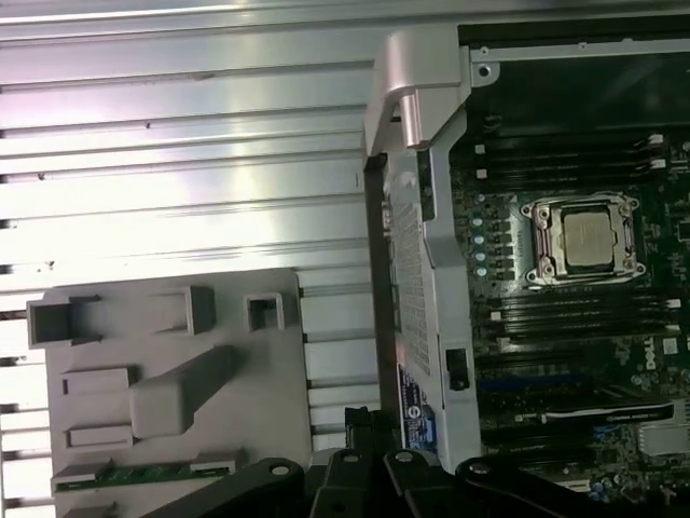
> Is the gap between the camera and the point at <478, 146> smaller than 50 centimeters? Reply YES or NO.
YES
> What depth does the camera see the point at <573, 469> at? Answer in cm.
Maybe 34.5 centimeters.
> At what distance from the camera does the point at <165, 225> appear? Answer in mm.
It's 369 millimeters away.
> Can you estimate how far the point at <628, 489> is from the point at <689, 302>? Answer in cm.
It comes to 16.4 centimeters.
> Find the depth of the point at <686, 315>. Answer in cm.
Roughly 35.5 centimeters from the viewpoint.
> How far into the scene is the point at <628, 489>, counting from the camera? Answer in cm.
It's 35.1 centimeters away.
